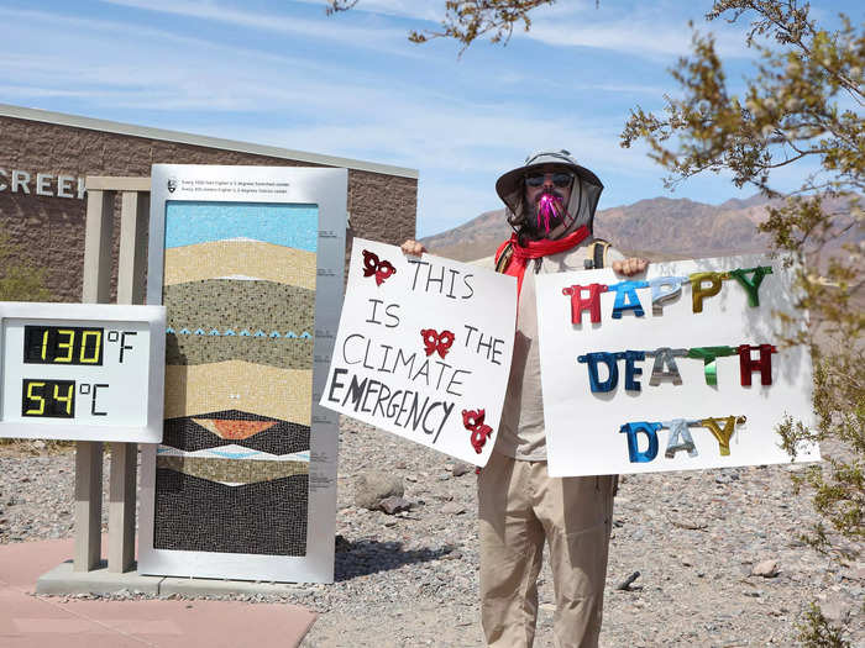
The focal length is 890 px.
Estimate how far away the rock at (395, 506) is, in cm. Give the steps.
Edge pixels: (378, 505), (412, 505)
Actual size ≈ 27.4 cm
Size in pixels = 412 - 378 = 34 px
Distance = focal length · actual size / size in pixels = 890 · 27.4 / 34 = 717.2 cm
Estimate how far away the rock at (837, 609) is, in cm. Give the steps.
Edge pixels: (820, 606), (851, 606)
Actual size ≈ 16.9 cm
Size in pixels = 851 - 820 = 31 px
Distance = focal length · actual size / size in pixels = 890 · 16.9 / 31 = 485.2 cm
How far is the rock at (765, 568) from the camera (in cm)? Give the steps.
Edge pixels: (752, 569), (779, 569)
Actual size ≈ 17.6 cm
Size in pixels = 779 - 752 = 27 px
Distance = focal length · actual size / size in pixels = 890 · 17.6 / 27 = 580.1 cm
